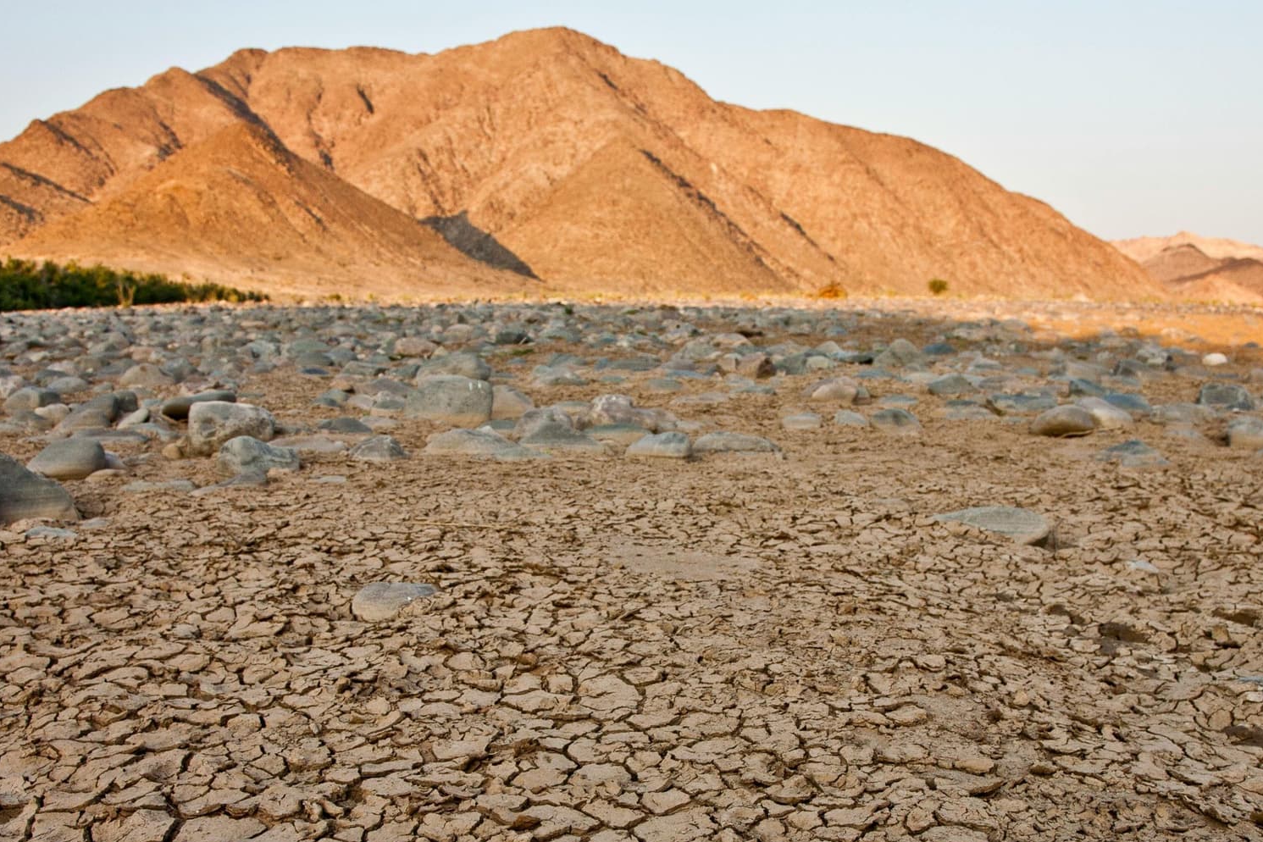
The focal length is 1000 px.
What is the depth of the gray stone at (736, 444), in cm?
365.4
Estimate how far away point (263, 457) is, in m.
3.217
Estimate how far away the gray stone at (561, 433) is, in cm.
369.3
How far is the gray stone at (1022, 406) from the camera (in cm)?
456.6
